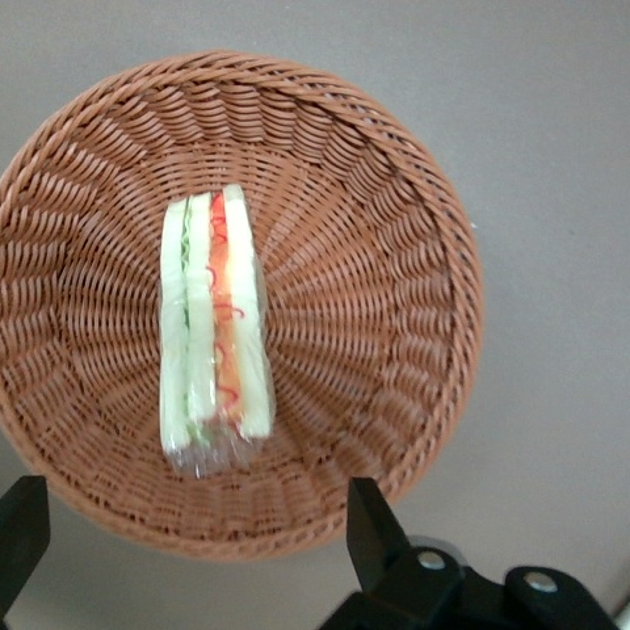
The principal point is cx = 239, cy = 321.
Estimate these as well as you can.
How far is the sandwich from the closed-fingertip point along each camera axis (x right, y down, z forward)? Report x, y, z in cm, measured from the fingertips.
0.0, -5.2, 8.4

